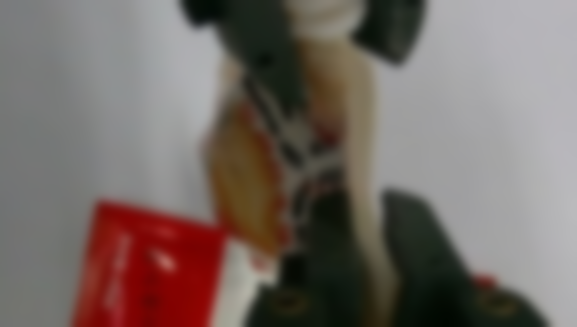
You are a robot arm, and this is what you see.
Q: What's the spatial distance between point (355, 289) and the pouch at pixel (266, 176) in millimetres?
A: Approx. 77 mm
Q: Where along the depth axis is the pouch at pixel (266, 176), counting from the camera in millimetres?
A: Approx. 147 mm
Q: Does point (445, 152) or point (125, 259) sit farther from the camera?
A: Point (445, 152)
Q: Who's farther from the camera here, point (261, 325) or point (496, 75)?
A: Point (496, 75)
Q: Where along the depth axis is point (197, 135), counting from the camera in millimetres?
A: Approx. 274 mm
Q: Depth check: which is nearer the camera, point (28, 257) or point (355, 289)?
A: Point (355, 289)
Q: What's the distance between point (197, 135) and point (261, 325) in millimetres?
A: Approx. 220 mm
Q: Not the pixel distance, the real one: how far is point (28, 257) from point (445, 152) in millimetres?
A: Approx. 249 mm
